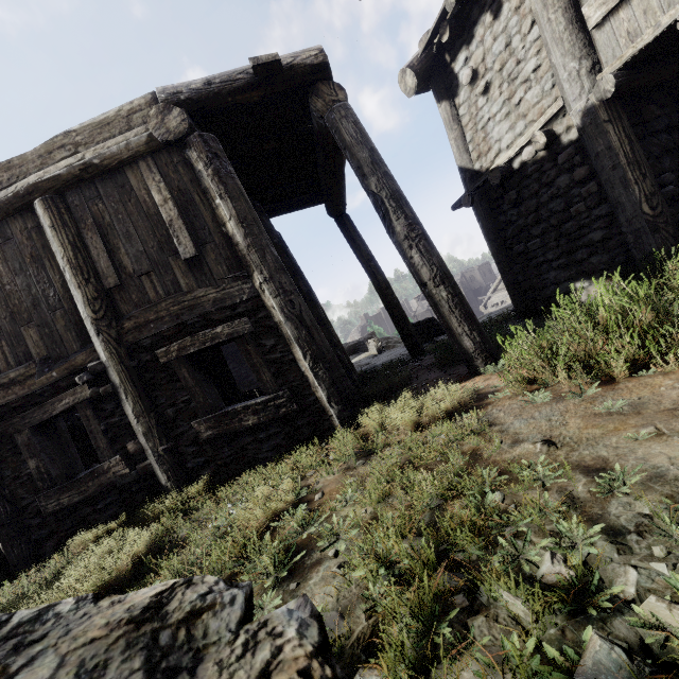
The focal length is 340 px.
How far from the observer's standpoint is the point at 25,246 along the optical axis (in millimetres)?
4953

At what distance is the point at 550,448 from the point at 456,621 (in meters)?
1.33

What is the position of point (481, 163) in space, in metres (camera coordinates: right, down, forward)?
(2.99, -3.71, 7.16)

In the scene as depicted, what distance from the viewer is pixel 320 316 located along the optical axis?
7.28 meters

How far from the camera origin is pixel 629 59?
4.43 meters

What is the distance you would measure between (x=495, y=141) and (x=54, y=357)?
848 centimetres

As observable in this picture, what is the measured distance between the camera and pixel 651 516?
4.69 ft

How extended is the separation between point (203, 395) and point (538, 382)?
411cm

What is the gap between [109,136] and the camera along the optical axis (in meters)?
4.91

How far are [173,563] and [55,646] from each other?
268 centimetres

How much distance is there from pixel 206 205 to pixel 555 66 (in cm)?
562

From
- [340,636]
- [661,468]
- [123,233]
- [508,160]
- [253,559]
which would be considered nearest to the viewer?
[340,636]

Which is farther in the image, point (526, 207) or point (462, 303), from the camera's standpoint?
point (526, 207)

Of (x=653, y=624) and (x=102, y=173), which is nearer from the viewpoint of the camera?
(x=653, y=624)

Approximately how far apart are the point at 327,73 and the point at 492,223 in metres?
4.50

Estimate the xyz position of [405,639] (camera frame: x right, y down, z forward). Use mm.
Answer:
(240, 1084, 1228)

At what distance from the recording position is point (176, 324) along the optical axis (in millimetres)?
4770

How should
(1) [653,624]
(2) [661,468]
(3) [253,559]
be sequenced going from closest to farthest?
(1) [653,624]
(2) [661,468]
(3) [253,559]

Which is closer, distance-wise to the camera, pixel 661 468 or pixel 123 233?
pixel 661 468

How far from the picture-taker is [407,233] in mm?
4562

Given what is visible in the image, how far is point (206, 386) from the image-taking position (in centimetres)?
488

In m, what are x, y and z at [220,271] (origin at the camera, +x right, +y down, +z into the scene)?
(-1.68, -0.96, 4.77)

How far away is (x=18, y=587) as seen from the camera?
378 cm
